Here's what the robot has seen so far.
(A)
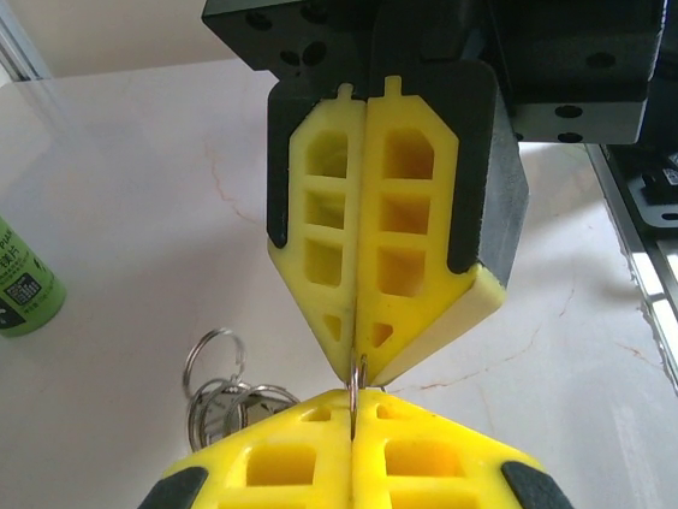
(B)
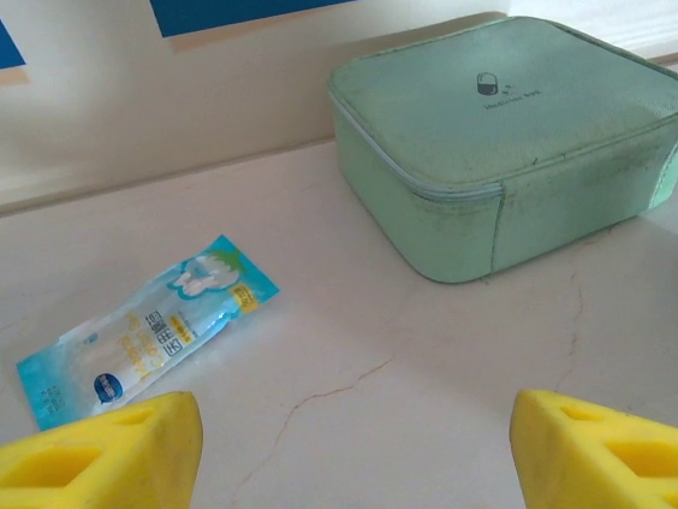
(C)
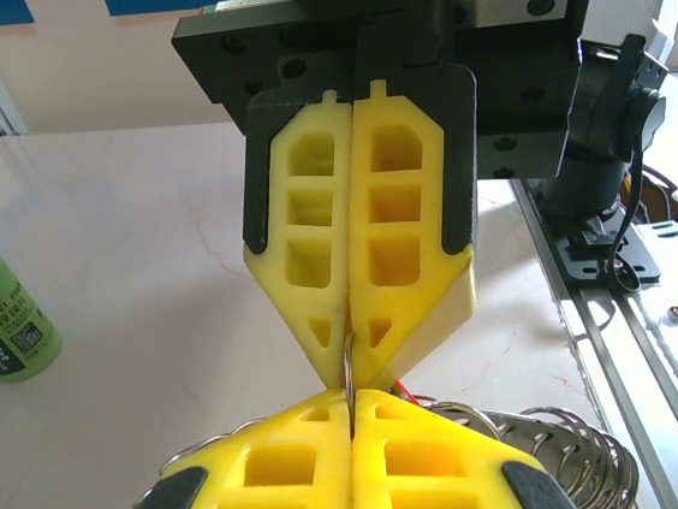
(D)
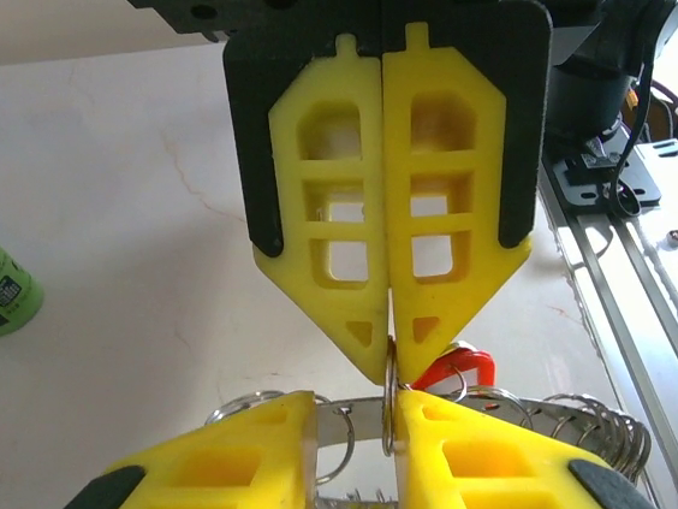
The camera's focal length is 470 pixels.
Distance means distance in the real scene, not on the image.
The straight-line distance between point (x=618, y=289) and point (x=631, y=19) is one hundred sixty-eight millimetres.
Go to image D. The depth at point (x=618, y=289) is three hundred millimetres.
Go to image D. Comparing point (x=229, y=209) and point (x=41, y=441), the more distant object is point (x=229, y=209).
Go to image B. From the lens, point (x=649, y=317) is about three hundred eighteen millimetres away.
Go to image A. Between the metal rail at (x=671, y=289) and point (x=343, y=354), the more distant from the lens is the metal rail at (x=671, y=289).
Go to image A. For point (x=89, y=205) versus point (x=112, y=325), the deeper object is point (x=89, y=205).
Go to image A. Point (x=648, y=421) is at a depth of two hundred eighteen millimetres.
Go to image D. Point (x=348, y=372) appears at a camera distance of two hundred eighty-six millimetres.
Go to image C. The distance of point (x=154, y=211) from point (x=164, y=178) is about sixty-five millimetres.
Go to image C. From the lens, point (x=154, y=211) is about four hundred ninety-two millimetres away.
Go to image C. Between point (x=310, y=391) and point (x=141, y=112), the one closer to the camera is point (x=310, y=391).
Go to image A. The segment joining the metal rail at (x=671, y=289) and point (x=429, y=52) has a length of two hundred fifty-three millimetres.
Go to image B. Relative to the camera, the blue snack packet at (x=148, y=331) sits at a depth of three hundred thirty-five millimetres.
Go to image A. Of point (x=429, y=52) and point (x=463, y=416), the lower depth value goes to point (x=429, y=52).
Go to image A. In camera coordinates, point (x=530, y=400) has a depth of two hundred thirty-five millimetres.
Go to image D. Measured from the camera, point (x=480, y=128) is seventy-six millimetres away.
